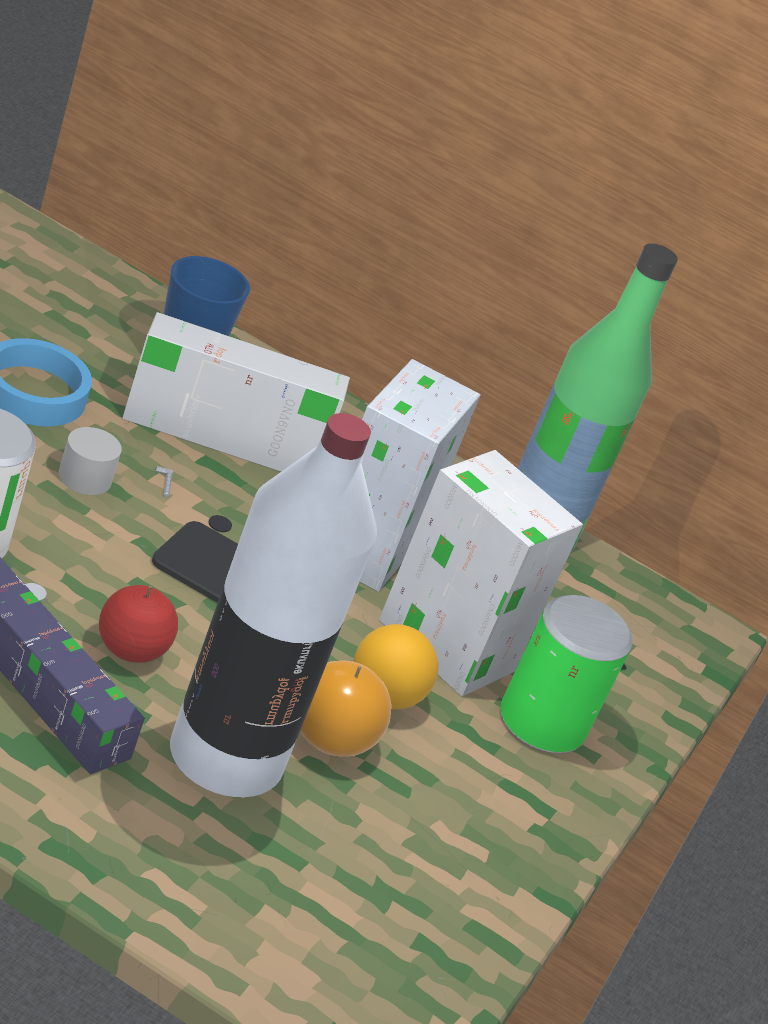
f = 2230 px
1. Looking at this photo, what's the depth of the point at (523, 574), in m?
1.73 m
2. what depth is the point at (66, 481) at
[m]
1.85 m
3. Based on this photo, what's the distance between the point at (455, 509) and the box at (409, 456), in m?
0.07 m
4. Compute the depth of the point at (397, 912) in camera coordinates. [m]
1.59 m
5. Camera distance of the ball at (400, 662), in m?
1.71 m
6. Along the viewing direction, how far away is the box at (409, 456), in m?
1.79 m
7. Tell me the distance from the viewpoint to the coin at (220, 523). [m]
1.87 m
